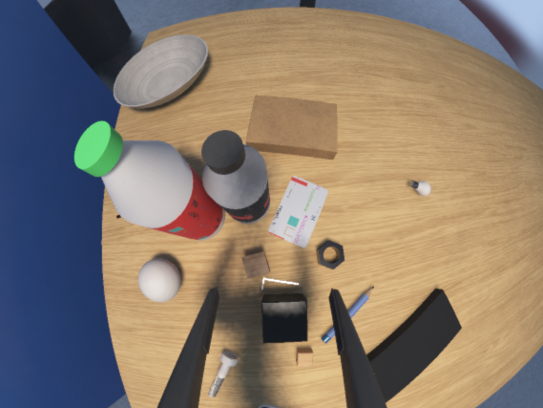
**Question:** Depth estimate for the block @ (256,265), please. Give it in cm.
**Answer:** Around 24.5cm.

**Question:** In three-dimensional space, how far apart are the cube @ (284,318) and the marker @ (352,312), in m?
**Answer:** Around 0.098m.

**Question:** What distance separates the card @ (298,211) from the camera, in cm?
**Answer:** Around 29.3cm.

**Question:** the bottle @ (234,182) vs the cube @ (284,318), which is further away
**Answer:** The cube.

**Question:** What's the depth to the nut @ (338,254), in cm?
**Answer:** Around 26.9cm.

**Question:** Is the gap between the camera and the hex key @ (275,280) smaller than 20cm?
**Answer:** No.

